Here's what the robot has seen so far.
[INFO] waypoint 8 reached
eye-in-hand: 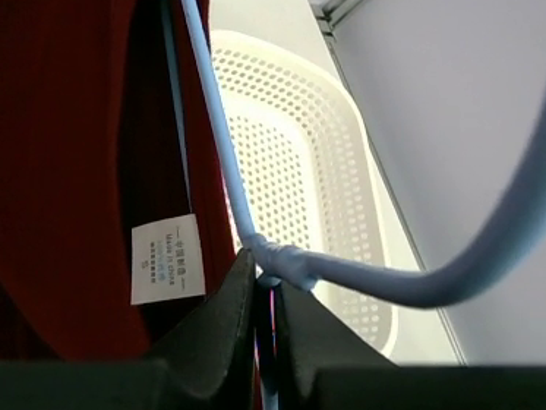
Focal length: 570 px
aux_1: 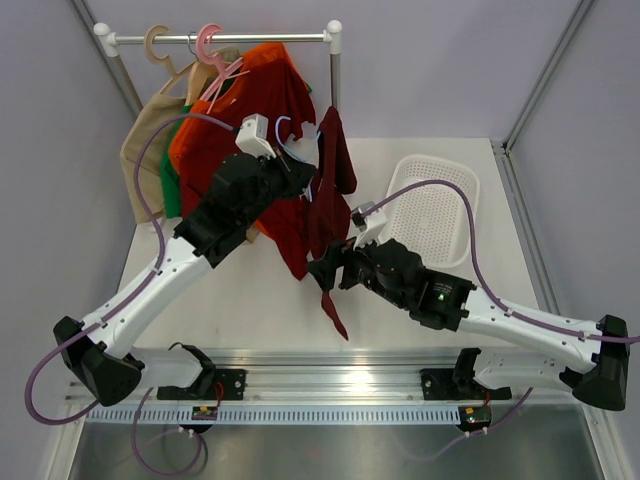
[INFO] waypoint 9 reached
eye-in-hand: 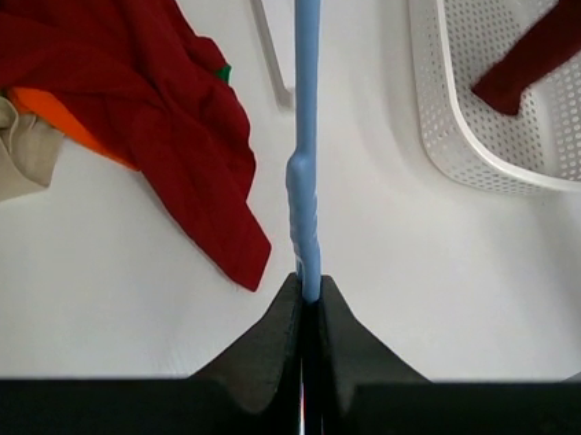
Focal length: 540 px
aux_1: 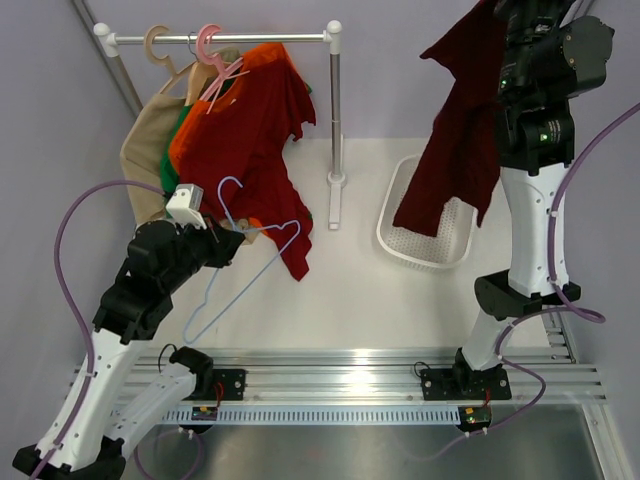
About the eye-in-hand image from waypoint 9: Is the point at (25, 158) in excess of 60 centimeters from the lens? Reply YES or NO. NO.
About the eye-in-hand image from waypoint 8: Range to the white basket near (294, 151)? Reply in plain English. It's roughly 71.5 centimeters from the lens.
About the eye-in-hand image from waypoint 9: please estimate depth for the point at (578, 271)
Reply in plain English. Close to 60.3 centimeters.
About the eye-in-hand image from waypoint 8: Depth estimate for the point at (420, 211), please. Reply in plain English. I'd estimate 85.9 centimeters.
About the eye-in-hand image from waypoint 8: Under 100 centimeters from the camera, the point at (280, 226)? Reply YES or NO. YES.
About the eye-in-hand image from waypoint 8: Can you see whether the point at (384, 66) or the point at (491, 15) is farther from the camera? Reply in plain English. Probably the point at (384, 66).
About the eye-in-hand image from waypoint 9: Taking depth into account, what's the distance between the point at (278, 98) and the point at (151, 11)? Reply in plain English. Straight line: 14.1 centimeters.
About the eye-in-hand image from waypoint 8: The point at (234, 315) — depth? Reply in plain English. Roughly 9.9 centimeters.
